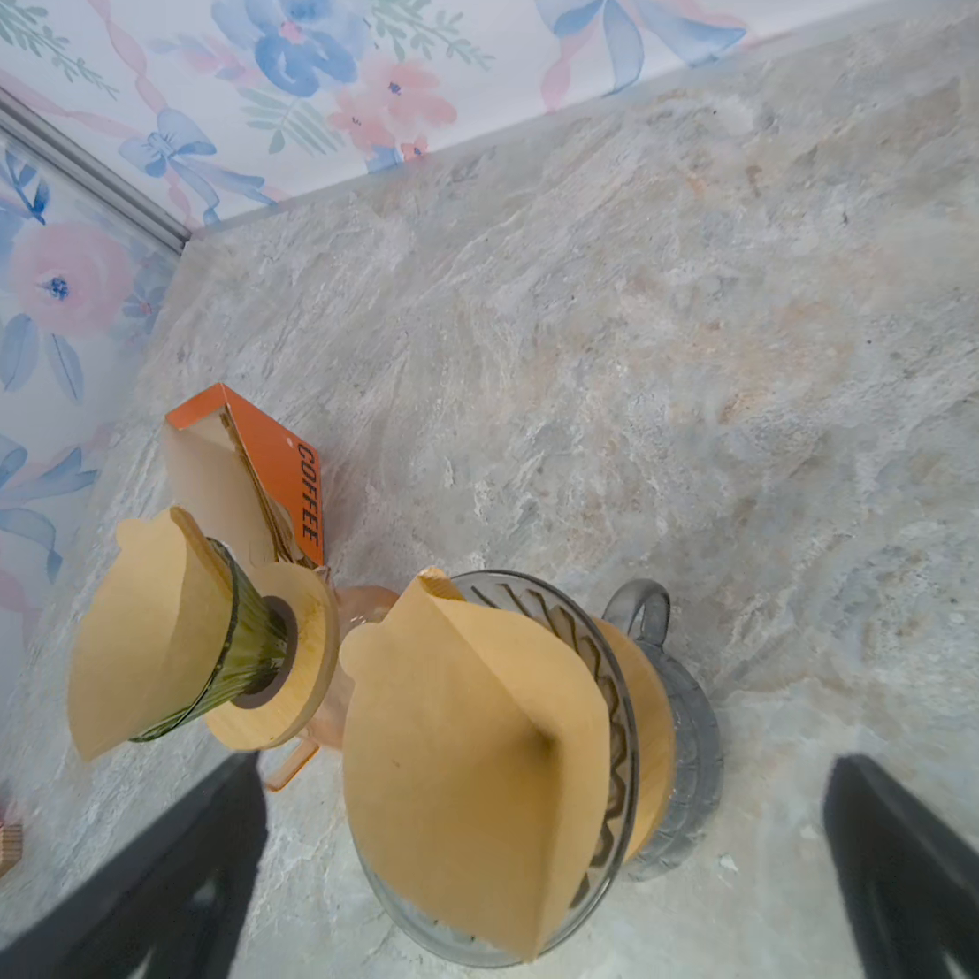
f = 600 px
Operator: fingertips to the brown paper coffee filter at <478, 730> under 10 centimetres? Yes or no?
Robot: No
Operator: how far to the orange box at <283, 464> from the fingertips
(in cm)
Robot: Looks like 44.3 centimetres.
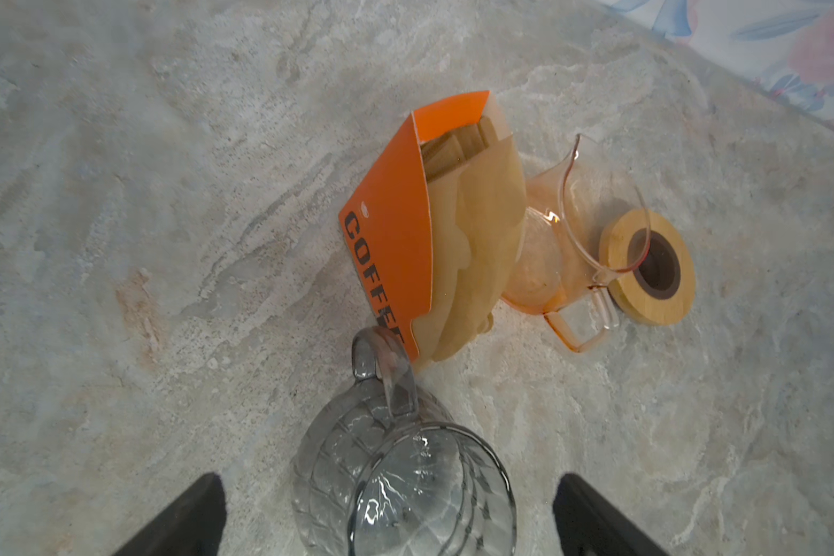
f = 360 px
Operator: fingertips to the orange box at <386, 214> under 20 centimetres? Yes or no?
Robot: Yes
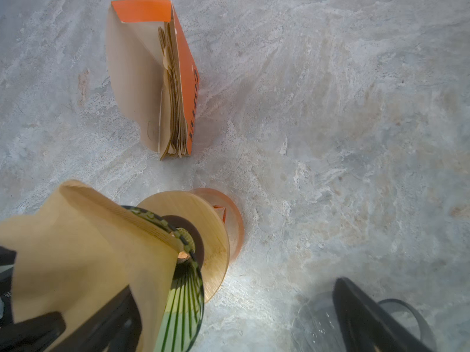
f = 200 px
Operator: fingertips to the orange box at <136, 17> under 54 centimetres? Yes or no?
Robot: Yes
